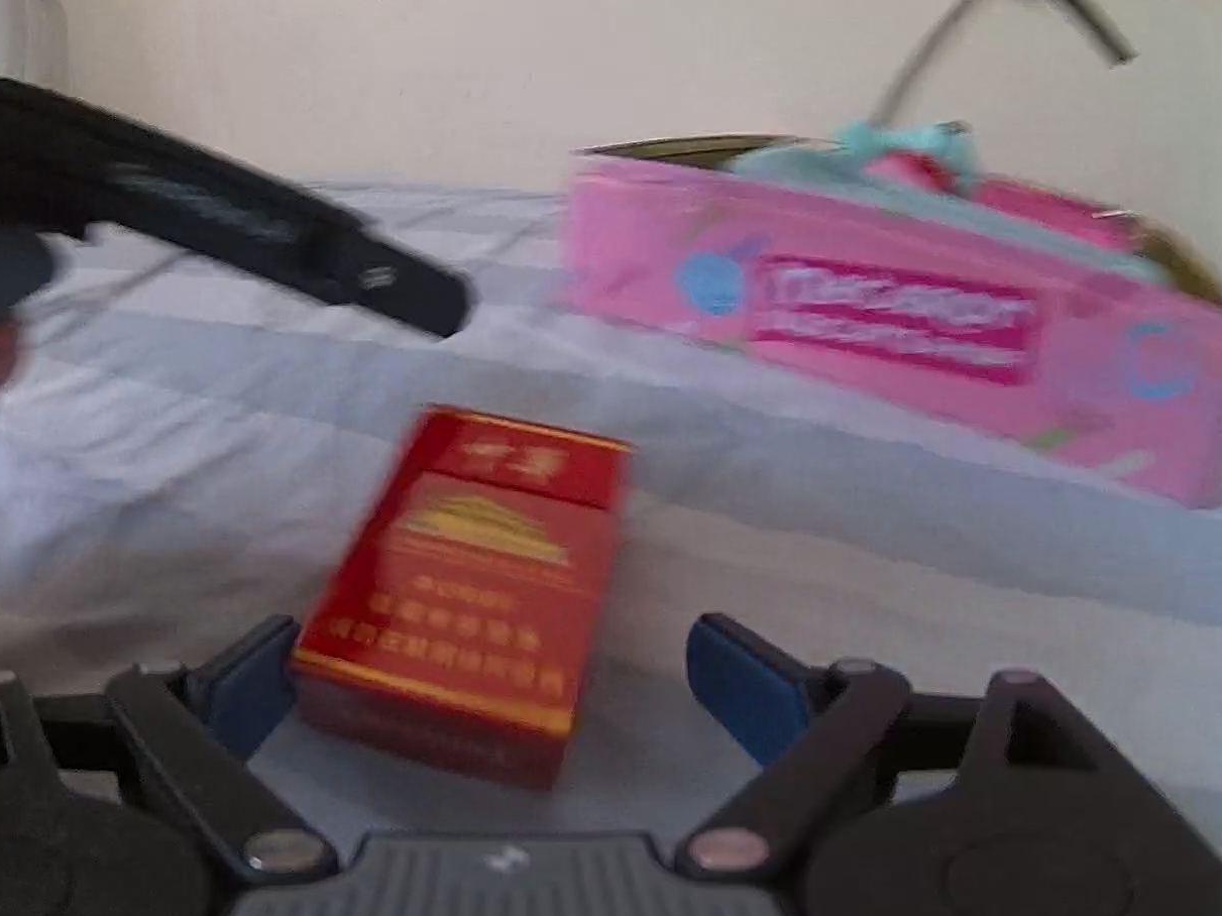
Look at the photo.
**is the red box thinner than 60 mm across**
Yes

**Which sits in front relative to the camera, the red box or the open pink biscuit tin?**
The red box

